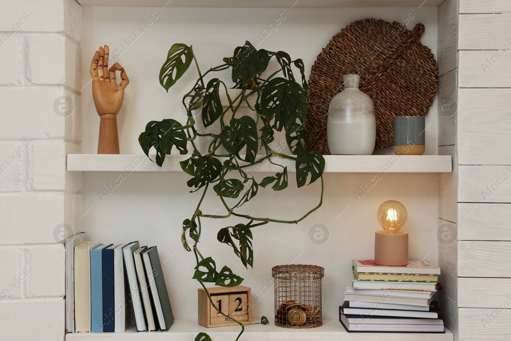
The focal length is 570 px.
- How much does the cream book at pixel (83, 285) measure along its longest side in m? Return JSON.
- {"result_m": 0.21}
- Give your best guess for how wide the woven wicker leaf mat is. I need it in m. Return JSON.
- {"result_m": 0.32}
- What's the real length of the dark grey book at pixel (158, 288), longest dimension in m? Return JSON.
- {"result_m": 0.20}
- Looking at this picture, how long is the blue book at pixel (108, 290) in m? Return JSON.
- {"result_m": 0.20}
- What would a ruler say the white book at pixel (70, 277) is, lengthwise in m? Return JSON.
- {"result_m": 0.23}
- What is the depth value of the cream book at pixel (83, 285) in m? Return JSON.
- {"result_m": 1.32}
